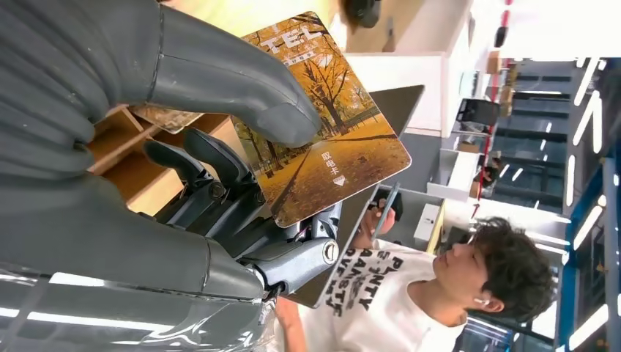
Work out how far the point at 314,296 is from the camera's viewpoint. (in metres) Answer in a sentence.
The point at 314,296 has a depth from the camera of 0.231 metres.
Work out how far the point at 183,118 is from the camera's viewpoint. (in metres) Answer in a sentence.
The point at 183,118 has a depth from the camera of 0.217 metres.
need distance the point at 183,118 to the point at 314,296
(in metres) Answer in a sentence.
The vector from the point at 183,118 to the point at 314,296 has a length of 0.157 metres.
